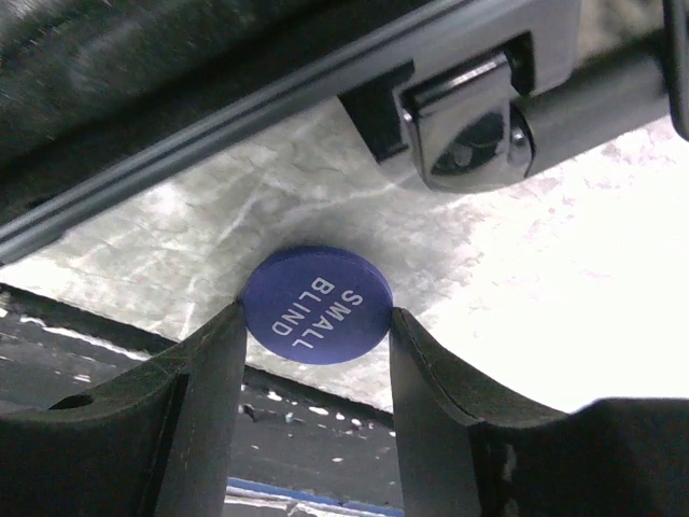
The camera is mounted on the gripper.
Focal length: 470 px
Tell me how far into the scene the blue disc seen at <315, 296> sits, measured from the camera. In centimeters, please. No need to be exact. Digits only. 14
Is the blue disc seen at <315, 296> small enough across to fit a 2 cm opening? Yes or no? No.
